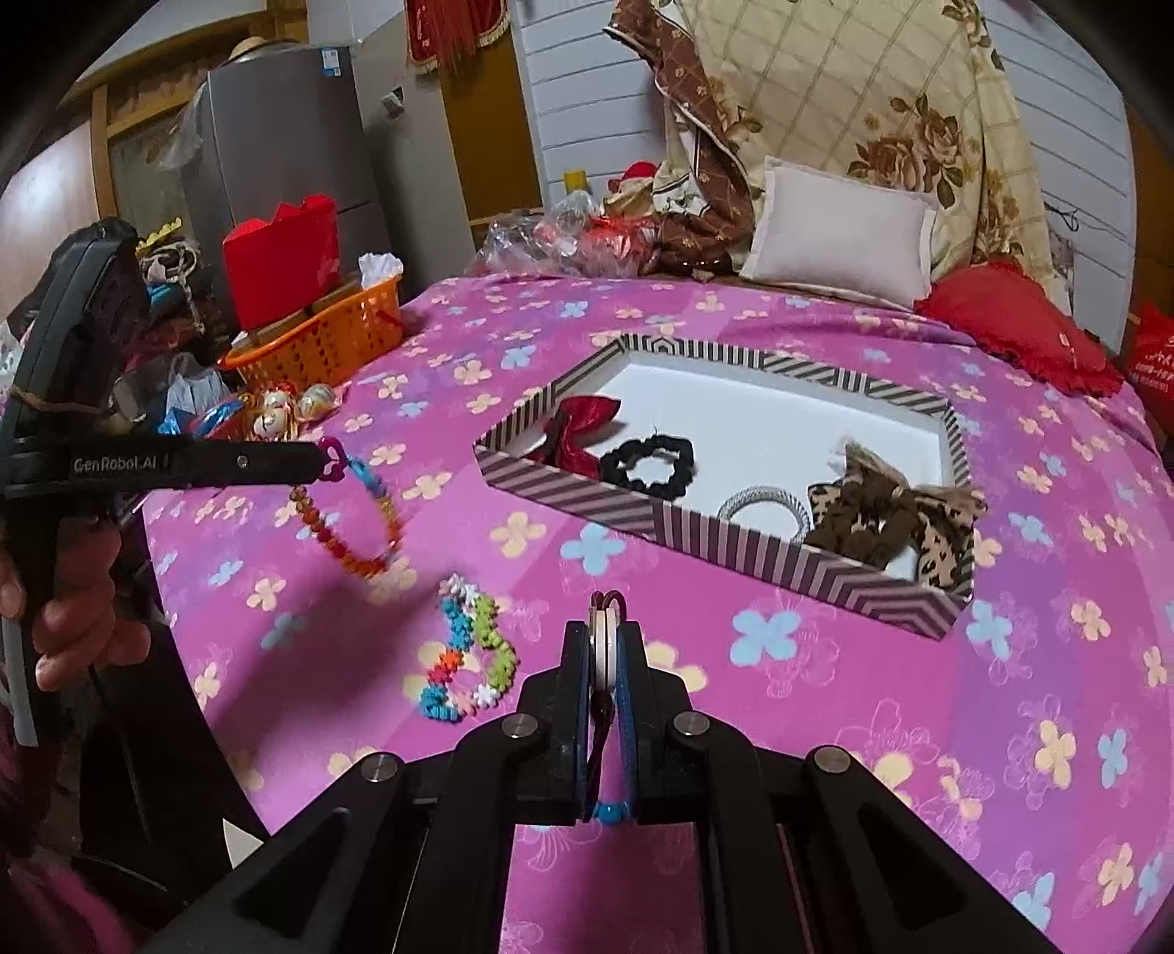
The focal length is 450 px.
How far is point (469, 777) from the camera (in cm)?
6.4
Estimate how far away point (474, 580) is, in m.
0.27
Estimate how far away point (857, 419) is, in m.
0.34
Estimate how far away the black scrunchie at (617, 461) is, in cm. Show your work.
Real size ≈ 6.0 cm
Edges: (610, 450), (693, 475)
Apparent size = √((693 − 610)² + (475 − 450)²) = 87 px
Depth = focal length × real size ÷ apparent size = 450 × 6.0 ÷ 87 = 31.0 cm
